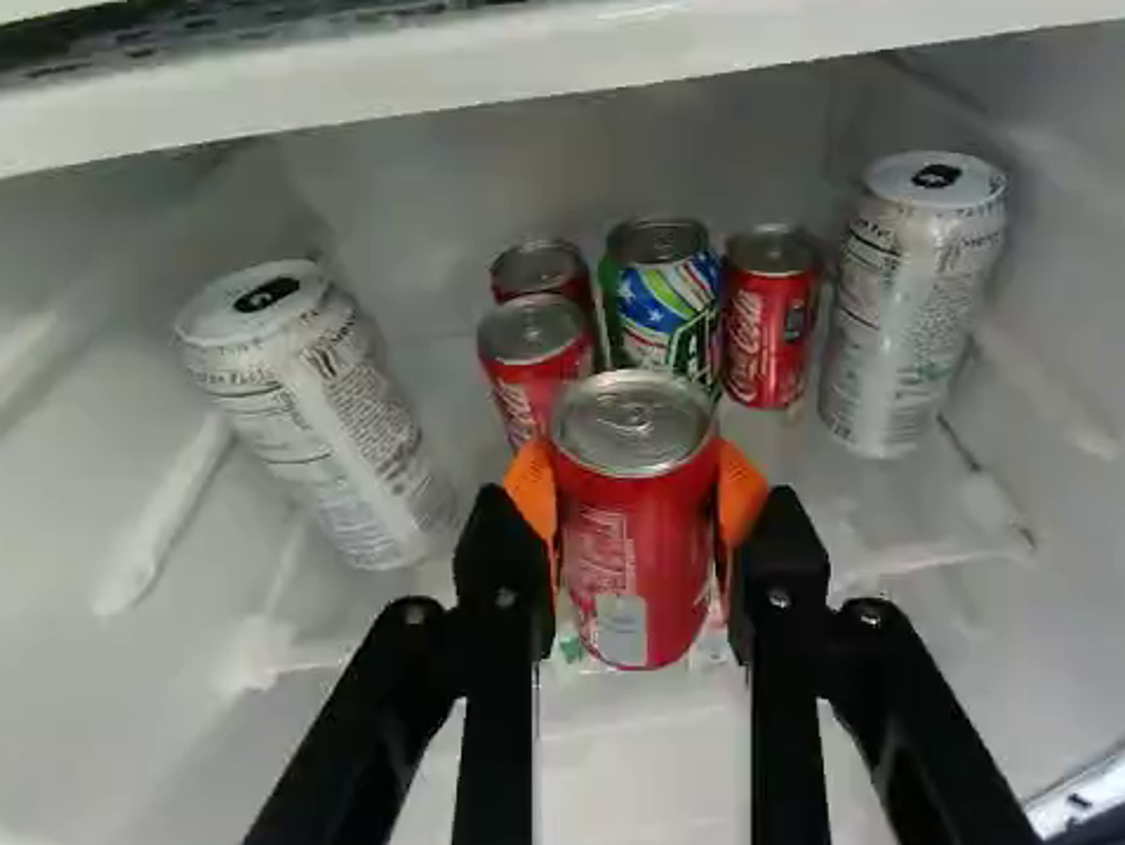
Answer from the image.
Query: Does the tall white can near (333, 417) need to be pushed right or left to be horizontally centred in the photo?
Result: right
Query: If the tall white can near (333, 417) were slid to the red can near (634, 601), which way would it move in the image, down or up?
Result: down
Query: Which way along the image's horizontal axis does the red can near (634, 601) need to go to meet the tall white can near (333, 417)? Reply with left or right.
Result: left
